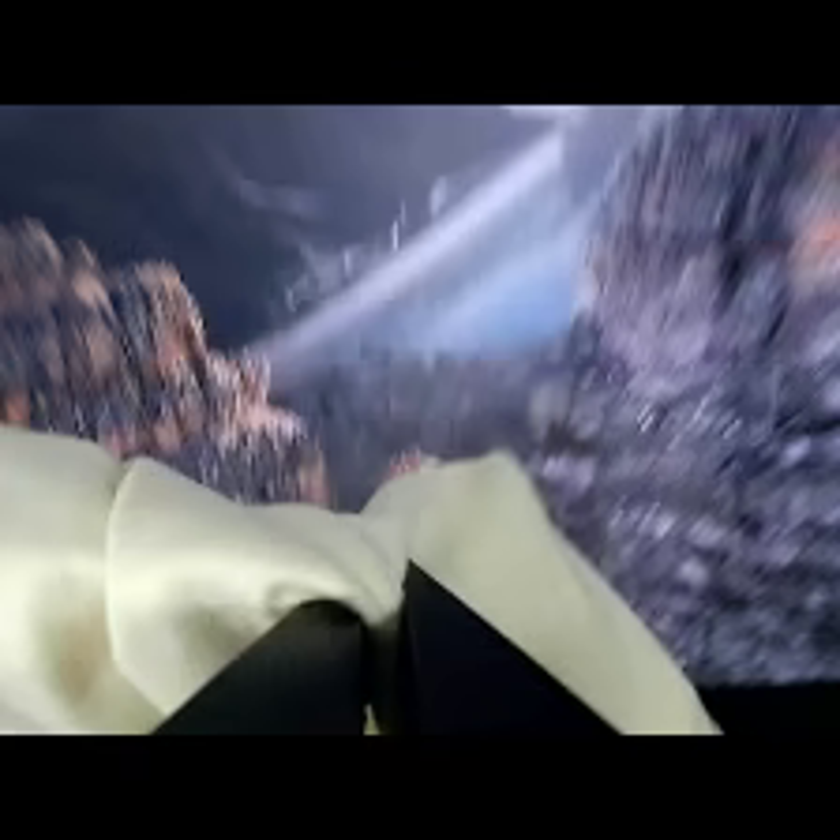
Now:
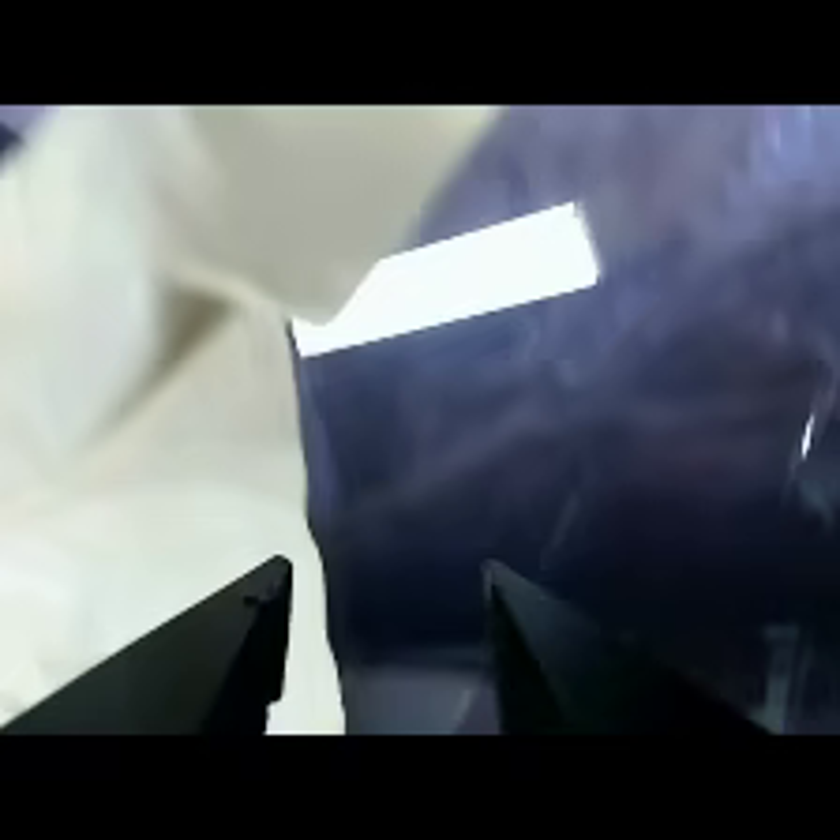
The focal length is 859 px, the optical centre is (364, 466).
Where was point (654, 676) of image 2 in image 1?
on the gripper
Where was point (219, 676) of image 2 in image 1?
on the gripper
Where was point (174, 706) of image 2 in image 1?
on the gripper
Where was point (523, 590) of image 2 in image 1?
on the gripper
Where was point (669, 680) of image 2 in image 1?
on the gripper
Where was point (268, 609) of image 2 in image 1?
on the gripper
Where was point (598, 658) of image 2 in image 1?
on the gripper
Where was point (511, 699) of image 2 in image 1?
on the gripper
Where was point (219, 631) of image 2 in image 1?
on the gripper
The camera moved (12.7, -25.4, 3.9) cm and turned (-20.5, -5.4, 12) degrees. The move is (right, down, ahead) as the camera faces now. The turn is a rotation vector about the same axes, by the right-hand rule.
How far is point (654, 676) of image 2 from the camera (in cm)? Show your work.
Same point in image 1: it moves with the camera, so can't triangulate
Estimated depth ≈ 11.3 cm
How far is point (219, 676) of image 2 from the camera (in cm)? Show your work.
Same point in image 1: it moves with the camera, so can't triangulate
Estimated depth ≈ 11.9 cm
